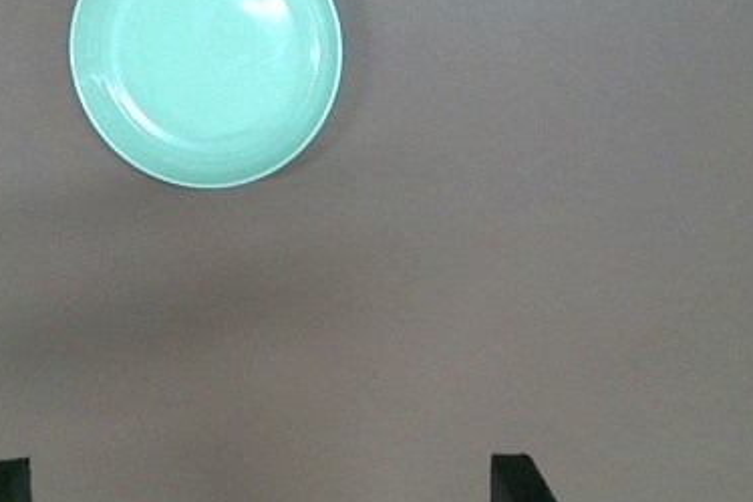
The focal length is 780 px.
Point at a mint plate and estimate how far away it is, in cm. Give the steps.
Position in the image: (204, 49)
Endpoints: (69, 50), (343, 50)
Size in pixels = 343 − 69 = 274 px
Physical size ≈ 20.0 cm
Depth = focal length × physical size / size in pixels = 780 × 20.0 / 274 = 56.9 cm
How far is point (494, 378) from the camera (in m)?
0.63
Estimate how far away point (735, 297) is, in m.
0.62
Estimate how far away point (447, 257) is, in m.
0.62
